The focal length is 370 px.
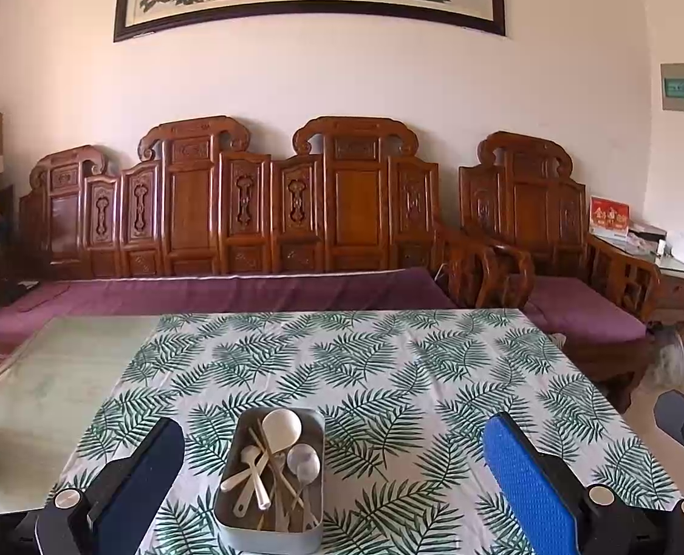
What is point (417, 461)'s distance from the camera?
47.2 centimetres

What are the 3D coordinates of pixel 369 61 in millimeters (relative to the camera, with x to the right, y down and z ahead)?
(121, -931, 1411)

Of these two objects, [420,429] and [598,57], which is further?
[598,57]

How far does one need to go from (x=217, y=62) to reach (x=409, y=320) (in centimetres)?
134.7

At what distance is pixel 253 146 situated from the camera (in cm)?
150.3

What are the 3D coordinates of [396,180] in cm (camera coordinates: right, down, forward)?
(22.8, -40.6, 151.3)

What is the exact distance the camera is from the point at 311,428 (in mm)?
509

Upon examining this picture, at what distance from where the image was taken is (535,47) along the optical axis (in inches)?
54.26

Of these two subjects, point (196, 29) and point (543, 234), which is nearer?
point (196, 29)

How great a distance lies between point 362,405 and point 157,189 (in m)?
1.35

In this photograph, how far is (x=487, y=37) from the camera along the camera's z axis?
137.2 centimetres

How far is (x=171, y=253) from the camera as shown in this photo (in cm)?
149.6

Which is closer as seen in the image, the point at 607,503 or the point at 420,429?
the point at 607,503

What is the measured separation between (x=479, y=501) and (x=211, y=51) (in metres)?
1.76

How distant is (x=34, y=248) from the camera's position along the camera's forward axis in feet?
4.71

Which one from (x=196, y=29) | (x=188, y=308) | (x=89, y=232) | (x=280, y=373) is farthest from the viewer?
(x=89, y=232)

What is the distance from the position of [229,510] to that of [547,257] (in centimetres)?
167.4

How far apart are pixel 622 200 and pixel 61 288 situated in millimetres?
2880

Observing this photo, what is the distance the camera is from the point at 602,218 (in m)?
1.56

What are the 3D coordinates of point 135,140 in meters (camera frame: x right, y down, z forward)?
(-0.931, -0.650, 1.443)

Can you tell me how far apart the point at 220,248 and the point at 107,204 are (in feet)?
2.00

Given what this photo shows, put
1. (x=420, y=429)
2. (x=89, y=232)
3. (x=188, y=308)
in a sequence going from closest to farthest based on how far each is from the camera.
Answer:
(x=420, y=429) < (x=188, y=308) < (x=89, y=232)

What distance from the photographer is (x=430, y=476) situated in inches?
17.51
